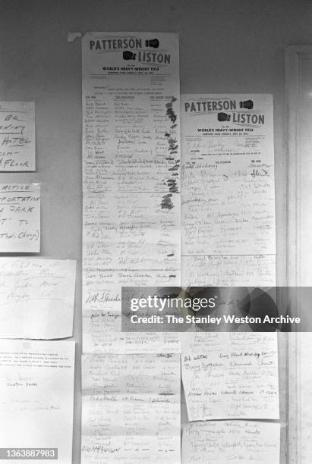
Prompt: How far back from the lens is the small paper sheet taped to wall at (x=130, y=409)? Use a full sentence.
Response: From the viewpoint of this photo, the small paper sheet taped to wall at (x=130, y=409) is 1.35 metres away.

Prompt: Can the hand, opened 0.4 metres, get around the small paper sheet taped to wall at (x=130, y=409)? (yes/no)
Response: Yes.

